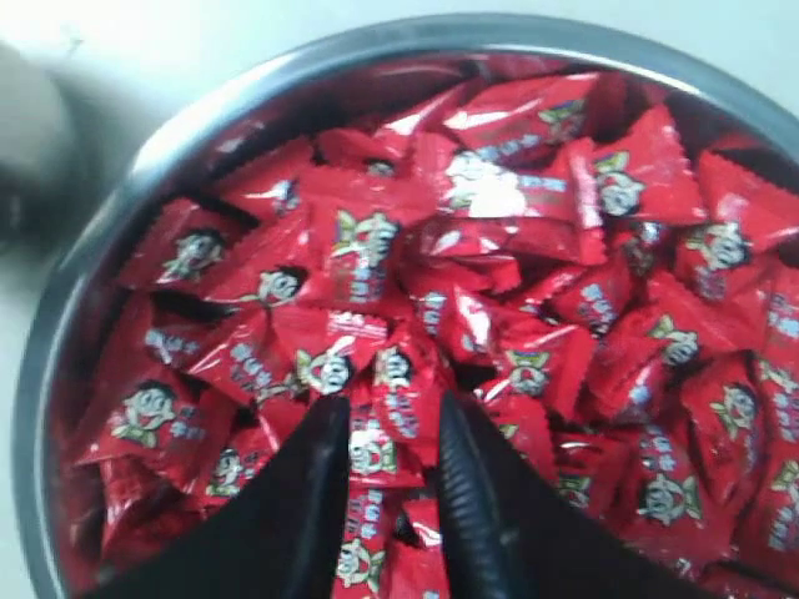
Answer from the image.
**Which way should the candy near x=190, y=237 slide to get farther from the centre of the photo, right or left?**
left

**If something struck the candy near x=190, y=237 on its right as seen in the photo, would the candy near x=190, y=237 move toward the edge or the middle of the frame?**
the edge

